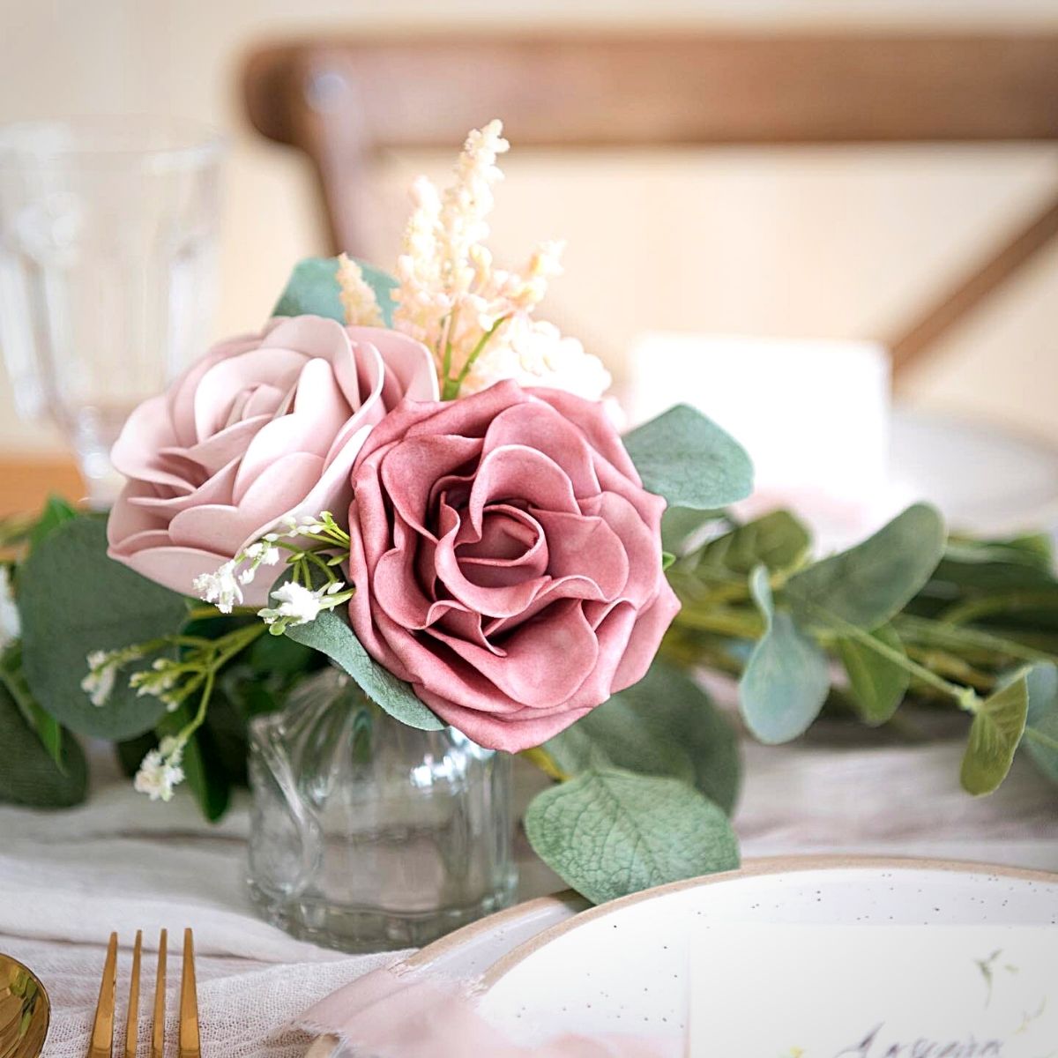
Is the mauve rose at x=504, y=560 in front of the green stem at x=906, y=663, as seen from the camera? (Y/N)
Y

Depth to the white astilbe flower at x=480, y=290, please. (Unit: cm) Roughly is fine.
Roughly 51 cm.

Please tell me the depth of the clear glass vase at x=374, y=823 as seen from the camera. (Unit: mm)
The camera is 528 mm from the clear glass vase at x=374, y=823.

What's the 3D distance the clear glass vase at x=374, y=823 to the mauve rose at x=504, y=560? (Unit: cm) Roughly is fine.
9 cm or so.

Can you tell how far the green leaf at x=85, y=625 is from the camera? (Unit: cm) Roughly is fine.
I'd estimate 55 cm.

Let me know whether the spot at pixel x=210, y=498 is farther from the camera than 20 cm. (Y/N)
Y

